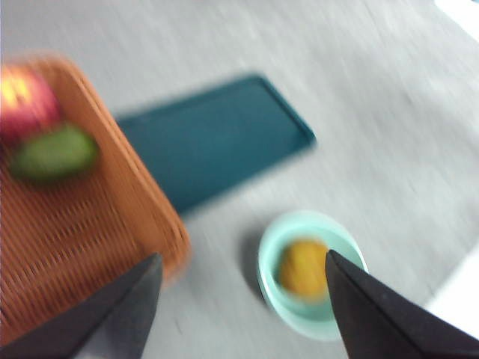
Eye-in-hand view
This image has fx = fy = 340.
Q1. If air were blown at the wicker basket seen at (72,235) from the photo's middle outward, which way would the wicker basket seen at (72,235) be pushed, left or right?
A1. left

Q2. I want a half-size crop that excludes the red apple. Which half do I discard, left or right?
A2. left

Q3. From the viewpoint of someone looking back toward the camera, is the red apple on their right or left?
A3. right

